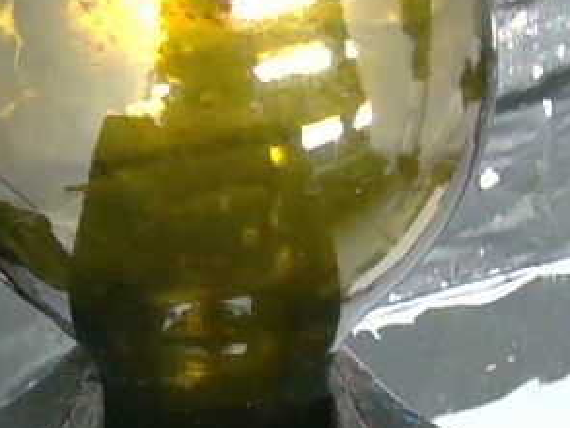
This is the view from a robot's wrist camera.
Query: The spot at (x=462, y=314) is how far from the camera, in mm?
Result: The depth is 308 millimeters.
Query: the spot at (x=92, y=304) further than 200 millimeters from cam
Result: No.
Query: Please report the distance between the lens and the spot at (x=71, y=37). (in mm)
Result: Maybe 86 millimeters.
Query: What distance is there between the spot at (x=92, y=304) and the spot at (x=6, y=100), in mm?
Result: I get 26 millimeters.
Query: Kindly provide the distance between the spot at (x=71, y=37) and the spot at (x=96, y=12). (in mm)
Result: approx 4 millimeters
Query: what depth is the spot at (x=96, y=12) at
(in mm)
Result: The depth is 84 millimeters.
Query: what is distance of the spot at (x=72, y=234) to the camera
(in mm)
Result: Close to 93 millimeters.
